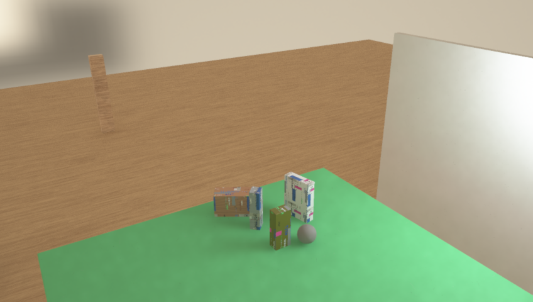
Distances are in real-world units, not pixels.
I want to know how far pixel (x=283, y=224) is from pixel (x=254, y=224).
~104 millimetres
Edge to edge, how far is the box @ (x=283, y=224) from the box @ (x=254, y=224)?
~59 millimetres
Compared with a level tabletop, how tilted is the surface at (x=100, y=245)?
~0 deg
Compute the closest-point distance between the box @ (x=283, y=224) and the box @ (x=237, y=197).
~109 millimetres
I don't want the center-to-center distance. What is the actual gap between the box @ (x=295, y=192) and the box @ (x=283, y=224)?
~83 millimetres
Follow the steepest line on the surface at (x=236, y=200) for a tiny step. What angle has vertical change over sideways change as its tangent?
~90 deg
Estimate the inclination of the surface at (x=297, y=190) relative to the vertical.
~0 deg
